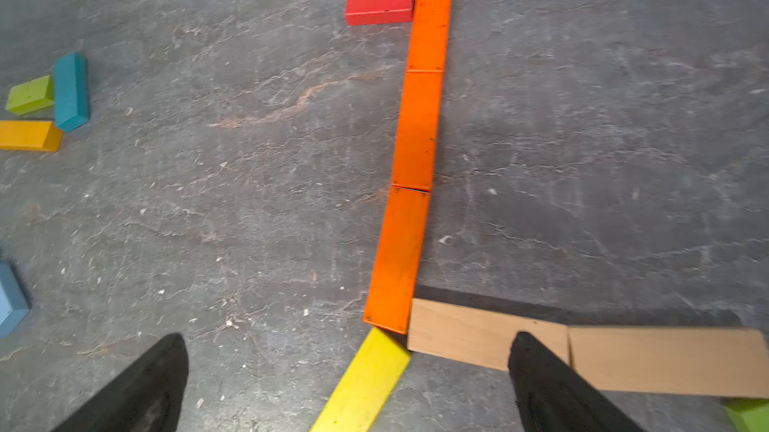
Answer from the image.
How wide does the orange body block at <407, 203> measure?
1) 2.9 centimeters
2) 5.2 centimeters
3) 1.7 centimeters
1) 2.9 centimeters
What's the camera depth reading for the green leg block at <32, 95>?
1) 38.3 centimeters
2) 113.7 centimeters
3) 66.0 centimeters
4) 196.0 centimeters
1) 38.3 centimeters
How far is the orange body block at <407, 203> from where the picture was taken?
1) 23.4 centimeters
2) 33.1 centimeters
1) 23.4 centimeters
